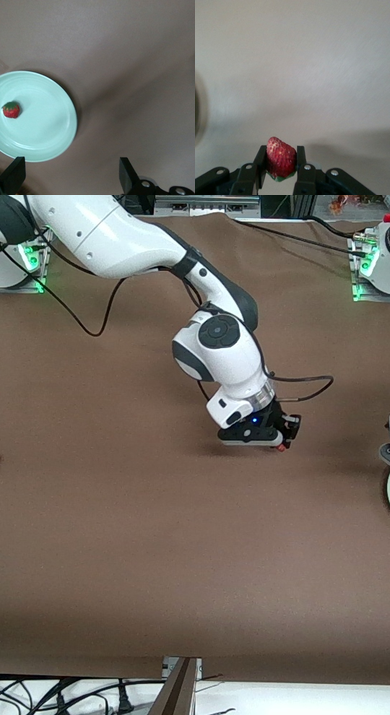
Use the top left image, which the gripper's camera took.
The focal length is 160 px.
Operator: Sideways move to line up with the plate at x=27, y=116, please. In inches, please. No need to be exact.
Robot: left: 4 inches
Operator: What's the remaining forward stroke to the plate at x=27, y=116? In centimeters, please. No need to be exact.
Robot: 17 centimeters
